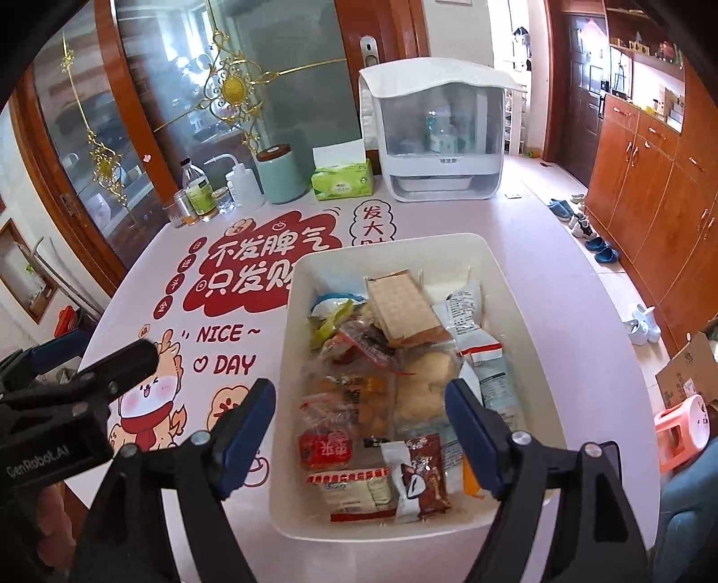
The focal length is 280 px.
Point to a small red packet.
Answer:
(325, 448)

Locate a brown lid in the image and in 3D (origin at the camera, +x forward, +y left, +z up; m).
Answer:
(273, 153), at (0.546, 0.201, 0.362)

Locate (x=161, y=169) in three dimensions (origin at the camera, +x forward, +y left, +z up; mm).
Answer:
(604, 614, 430)

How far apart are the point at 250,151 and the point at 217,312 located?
486 millimetres

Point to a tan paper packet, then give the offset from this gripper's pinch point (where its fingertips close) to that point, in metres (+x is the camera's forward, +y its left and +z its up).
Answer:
(404, 309), offset (0.174, -0.048, 0.035)

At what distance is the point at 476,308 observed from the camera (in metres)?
0.291

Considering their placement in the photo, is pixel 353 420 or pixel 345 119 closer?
pixel 353 420

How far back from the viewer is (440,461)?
0.681ft

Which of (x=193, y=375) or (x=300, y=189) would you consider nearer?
(x=193, y=375)

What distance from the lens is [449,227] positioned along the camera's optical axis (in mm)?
474

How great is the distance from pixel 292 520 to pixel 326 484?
4.9 cm

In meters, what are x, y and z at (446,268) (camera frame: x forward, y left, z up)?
(0.359, -0.118, 0.054)

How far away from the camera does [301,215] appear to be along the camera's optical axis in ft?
1.889

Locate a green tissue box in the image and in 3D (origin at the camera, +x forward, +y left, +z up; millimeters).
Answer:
[343, 179], at (555, 37, 283)

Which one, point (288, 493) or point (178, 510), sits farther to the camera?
point (178, 510)

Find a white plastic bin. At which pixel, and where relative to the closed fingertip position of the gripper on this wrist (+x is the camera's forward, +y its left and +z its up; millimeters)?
(503, 289), offset (142, -157, 58)

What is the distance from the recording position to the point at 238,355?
36.7cm

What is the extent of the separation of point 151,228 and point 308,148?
1426mm

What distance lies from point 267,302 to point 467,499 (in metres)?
0.385

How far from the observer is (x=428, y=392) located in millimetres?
240

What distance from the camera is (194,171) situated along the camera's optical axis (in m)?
0.583

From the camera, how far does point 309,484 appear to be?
196mm
